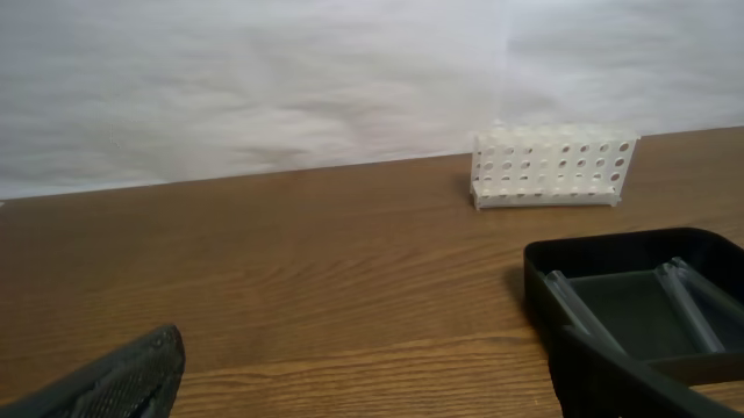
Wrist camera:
is the white rack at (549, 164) more right than the gripper fingers
Write 1 for yes and 0 for no.
1
Ignoring left-right and up-down, how far ahead of the fingers along the gripper's axis is the white rack? A rough figure will do. Say it as you would aloud.
thirty-eight centimetres
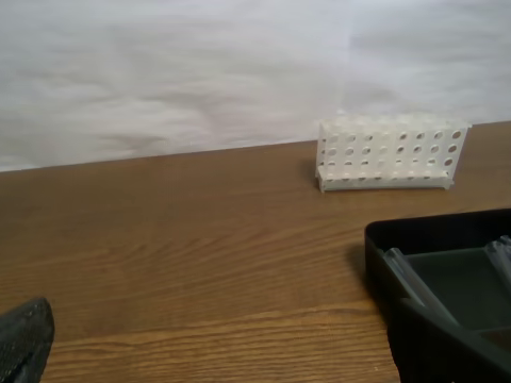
is the white rack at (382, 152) more right than the gripper fingers
Write 1 for yes and 0 for no.
1
Ignoring left-right and up-down, how far ahead of the fingers along the gripper's axis is the white rack? A rough figure will do. Say it as you would aloud.
thirty-eight centimetres
